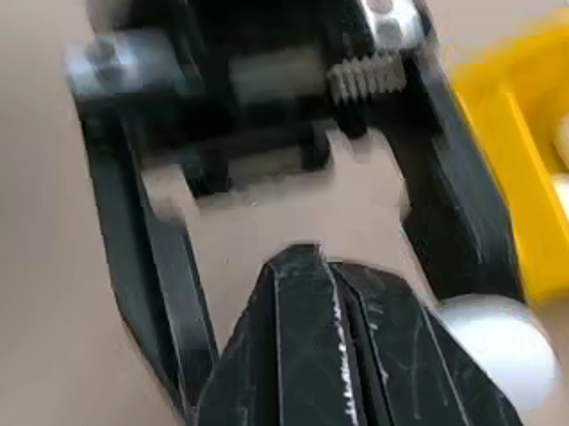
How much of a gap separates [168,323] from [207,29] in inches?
2.31

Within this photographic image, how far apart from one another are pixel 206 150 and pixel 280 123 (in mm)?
18

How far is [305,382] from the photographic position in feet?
0.213

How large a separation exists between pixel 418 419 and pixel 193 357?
0.070 metres

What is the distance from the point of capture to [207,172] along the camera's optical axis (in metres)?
0.162

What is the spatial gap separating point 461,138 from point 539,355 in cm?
4.9

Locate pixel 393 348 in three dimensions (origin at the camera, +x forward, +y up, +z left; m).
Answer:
(0.070, -0.014, -0.011)

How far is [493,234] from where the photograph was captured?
0.143 metres

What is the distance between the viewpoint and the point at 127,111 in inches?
5.69

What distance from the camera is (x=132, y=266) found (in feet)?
0.444

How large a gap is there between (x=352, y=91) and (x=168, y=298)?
61mm

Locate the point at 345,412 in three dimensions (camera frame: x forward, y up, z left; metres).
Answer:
(0.063, -0.018, -0.005)

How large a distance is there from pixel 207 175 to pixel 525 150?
19.8 cm

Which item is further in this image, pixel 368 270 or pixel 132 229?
pixel 132 229

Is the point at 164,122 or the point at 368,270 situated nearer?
the point at 368,270

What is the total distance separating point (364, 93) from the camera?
0.519 feet

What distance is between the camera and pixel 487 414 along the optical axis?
6.5cm

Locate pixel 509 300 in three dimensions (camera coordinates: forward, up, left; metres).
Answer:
(0.138, -0.017, -0.044)

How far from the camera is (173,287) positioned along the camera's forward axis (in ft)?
0.437

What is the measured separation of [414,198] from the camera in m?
0.162
